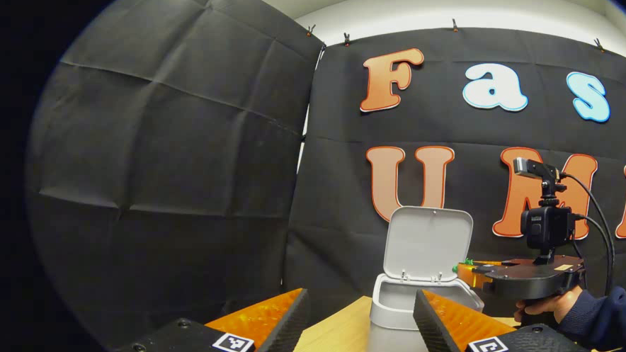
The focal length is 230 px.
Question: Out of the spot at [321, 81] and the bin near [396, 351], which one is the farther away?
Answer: spot at [321, 81]

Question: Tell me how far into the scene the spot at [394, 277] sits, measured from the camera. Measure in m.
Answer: 0.499

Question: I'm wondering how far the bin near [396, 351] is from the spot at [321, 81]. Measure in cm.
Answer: 124.0

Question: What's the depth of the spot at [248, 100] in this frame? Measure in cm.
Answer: 80.0

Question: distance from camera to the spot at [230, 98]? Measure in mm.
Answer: 739

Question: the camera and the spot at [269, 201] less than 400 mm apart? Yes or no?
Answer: No

